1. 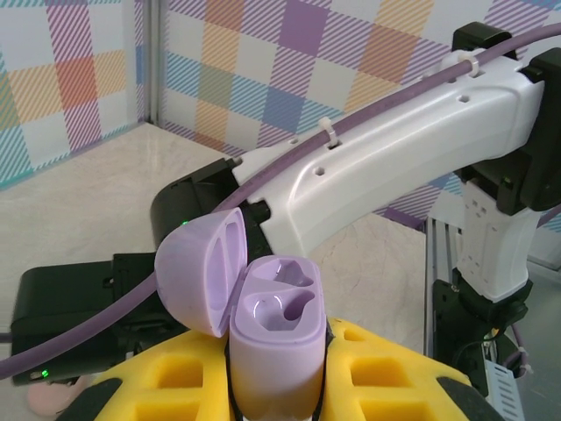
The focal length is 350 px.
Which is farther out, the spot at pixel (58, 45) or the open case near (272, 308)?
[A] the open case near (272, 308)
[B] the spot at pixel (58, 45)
B
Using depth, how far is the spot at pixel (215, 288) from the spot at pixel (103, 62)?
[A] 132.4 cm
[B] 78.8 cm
B
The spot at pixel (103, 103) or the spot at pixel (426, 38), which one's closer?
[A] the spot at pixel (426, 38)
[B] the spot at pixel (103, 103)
A
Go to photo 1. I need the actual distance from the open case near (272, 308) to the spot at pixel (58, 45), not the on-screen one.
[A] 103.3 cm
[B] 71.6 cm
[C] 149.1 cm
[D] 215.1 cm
B
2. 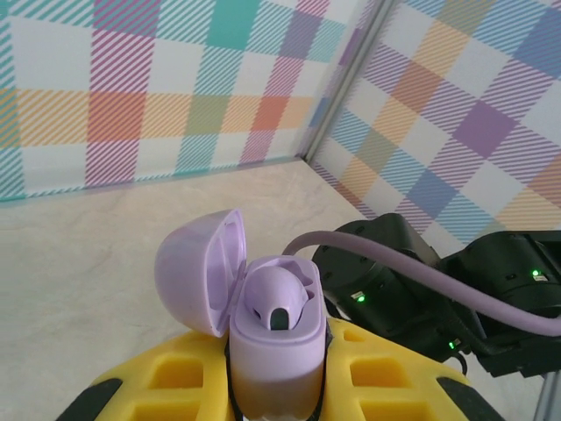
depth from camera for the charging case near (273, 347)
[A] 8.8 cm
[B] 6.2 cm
B
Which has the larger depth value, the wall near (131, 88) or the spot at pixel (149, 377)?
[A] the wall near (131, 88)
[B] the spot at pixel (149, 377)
A
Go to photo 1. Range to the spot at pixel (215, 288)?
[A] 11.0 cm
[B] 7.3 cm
B
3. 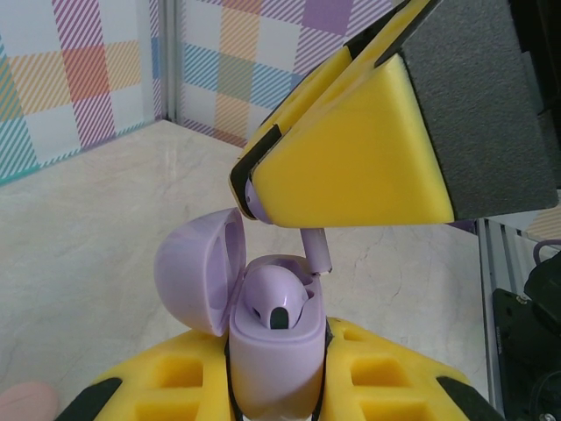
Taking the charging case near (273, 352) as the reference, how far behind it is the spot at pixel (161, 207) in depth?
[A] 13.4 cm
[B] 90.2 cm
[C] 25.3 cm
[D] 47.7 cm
D
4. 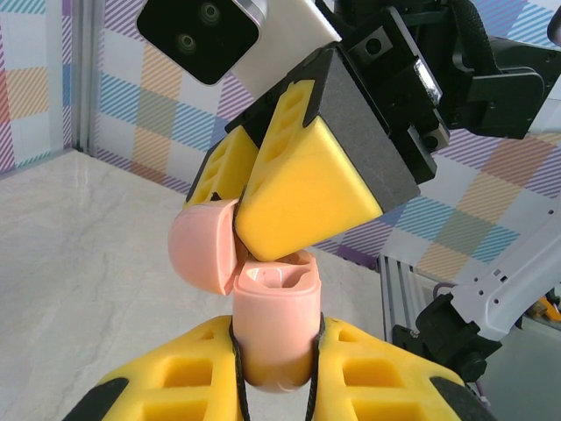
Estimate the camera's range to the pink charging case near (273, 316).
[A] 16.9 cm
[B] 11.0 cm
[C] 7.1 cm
C
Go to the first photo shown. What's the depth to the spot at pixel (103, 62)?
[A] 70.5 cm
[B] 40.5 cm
A
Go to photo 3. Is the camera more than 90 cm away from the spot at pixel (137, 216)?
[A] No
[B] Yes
A
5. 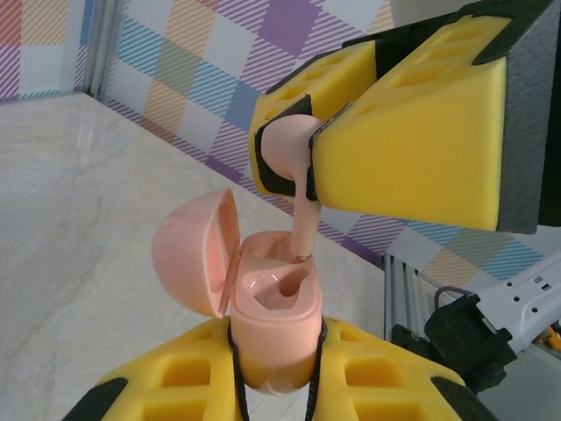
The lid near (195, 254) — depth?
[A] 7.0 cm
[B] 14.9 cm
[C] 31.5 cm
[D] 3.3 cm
A
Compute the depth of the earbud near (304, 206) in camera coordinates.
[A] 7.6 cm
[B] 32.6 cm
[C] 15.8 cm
A
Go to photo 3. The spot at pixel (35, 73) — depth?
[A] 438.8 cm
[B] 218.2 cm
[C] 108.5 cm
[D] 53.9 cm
D
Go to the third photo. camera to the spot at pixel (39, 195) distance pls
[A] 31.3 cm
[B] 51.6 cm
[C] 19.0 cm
B
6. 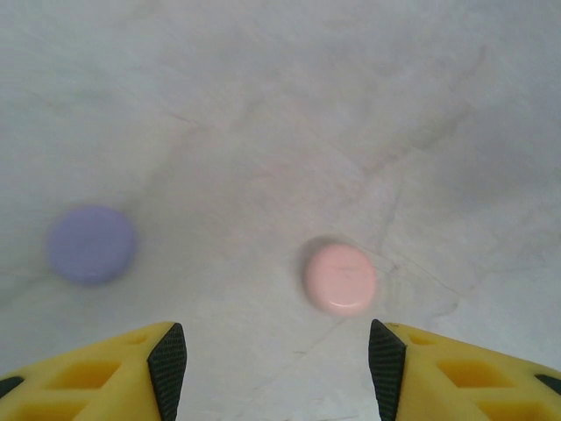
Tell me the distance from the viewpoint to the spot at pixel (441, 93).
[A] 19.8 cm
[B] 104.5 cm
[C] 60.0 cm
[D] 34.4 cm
D
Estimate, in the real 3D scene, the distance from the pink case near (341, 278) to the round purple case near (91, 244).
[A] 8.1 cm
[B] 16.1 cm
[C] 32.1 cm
B
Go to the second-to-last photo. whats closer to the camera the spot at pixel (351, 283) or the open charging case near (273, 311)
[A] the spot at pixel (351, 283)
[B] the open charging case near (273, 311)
B
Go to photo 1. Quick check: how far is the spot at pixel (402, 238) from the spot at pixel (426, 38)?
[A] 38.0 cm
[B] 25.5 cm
A
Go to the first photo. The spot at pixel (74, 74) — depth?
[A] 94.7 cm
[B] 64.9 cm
B
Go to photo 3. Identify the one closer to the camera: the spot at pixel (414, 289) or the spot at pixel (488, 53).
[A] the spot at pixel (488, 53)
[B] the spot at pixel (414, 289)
A
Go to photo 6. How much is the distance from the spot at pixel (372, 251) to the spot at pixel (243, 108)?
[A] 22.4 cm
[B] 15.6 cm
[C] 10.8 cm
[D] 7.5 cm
B
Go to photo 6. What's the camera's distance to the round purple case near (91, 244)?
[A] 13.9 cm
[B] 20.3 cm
B
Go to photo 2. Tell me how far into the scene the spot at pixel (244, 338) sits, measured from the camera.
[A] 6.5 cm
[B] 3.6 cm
A
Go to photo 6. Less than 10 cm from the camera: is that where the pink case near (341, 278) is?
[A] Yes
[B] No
B
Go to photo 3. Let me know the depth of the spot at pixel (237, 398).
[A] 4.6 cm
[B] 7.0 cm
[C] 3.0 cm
B
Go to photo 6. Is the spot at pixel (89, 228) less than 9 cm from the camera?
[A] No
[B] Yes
A
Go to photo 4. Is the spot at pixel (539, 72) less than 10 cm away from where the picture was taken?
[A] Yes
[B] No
B
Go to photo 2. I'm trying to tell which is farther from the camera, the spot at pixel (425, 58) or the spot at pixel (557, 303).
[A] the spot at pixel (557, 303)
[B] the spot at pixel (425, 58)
B
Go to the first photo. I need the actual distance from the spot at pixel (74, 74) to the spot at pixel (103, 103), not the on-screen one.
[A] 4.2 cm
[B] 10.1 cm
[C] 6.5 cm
B
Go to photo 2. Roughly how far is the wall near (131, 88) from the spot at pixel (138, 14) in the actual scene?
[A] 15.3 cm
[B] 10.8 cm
B
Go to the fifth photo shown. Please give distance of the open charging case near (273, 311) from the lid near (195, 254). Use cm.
2.0 cm
